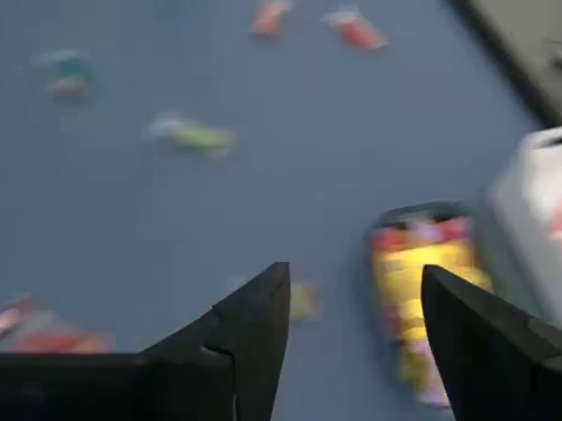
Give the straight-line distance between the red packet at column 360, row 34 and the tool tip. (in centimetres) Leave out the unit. 43.5
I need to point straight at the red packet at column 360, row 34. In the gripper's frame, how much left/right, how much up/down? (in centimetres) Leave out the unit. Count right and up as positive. (3.2, 9.8)
